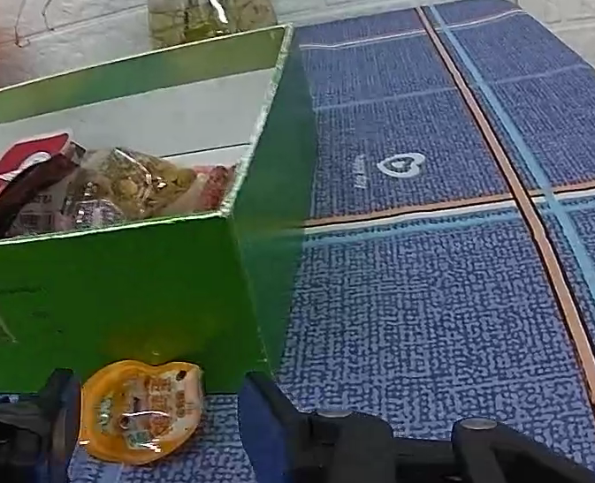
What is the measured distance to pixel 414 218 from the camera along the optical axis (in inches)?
11.38

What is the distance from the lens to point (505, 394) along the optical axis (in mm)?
194

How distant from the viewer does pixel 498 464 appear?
82mm

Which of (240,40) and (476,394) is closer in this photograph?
(476,394)

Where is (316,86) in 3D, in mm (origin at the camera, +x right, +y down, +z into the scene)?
(15, -110, 465)

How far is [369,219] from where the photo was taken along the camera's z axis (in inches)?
11.70

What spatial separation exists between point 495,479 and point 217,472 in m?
0.127

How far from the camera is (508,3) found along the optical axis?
56.5cm

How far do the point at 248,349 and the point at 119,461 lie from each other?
5.4cm

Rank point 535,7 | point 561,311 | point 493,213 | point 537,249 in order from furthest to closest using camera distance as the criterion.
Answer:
point 535,7 → point 493,213 → point 537,249 → point 561,311

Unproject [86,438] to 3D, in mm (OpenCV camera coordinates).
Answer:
(-66, 64, 197)

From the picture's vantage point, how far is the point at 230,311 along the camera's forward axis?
19.6 centimetres

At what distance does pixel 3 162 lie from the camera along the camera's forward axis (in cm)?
31.2

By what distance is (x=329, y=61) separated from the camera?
0.514m

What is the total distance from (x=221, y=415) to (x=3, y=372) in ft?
0.281

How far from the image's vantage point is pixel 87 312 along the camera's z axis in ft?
0.664

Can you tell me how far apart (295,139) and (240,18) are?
10.03 inches

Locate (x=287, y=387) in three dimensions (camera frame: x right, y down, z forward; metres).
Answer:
(-0.002, 0.048, 0.216)

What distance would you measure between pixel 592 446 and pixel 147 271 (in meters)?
0.141

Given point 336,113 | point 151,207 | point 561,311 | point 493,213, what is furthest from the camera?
point 336,113

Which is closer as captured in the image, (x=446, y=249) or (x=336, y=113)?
(x=446, y=249)

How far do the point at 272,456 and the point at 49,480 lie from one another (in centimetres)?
3.3

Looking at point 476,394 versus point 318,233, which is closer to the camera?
point 476,394
